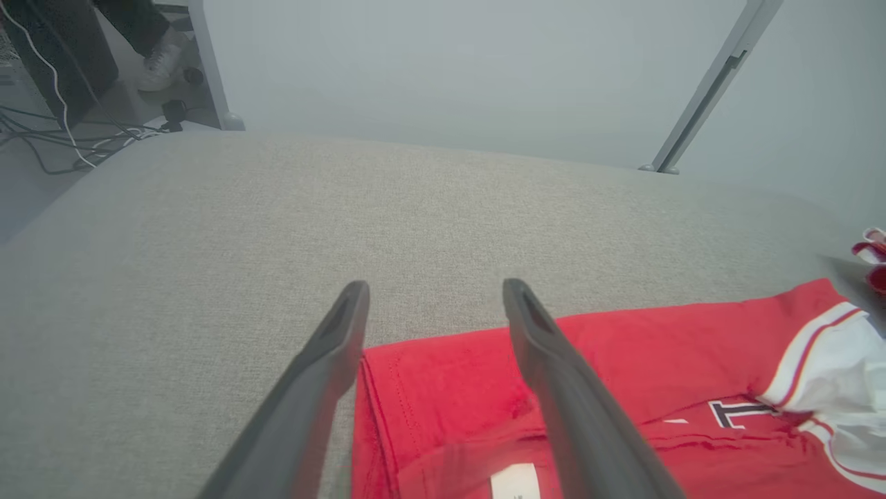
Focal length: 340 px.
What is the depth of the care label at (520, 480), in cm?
18.4
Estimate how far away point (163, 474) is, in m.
0.170
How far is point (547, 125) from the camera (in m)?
0.739
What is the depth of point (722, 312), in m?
0.274
